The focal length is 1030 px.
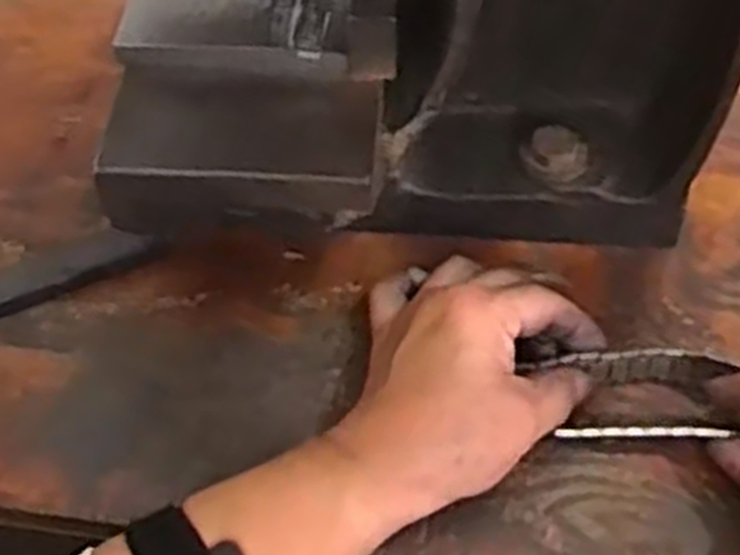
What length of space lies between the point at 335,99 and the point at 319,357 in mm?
109

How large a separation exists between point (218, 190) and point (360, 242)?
94 mm

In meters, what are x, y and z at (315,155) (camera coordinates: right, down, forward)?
(-0.022, -0.048, 0.397)

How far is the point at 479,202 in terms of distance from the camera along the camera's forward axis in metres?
0.457

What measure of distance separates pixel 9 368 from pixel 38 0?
260 mm

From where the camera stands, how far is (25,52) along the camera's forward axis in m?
0.559

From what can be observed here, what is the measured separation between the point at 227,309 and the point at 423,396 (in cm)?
12.9

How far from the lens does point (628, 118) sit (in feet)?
1.543

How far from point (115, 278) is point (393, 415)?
16.6 cm

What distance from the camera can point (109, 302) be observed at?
45.7 cm

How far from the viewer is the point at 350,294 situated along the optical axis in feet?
1.502

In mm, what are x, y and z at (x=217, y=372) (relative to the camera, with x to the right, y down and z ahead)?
(-66, 40, 438)

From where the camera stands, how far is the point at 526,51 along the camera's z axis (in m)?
0.453

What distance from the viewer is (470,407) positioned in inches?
14.33

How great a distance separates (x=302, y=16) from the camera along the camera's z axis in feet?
1.399

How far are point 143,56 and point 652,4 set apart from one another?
0.210 meters

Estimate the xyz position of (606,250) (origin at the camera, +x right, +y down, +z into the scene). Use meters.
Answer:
(0.104, -0.013, 0.465)

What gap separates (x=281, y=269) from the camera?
1.532 feet
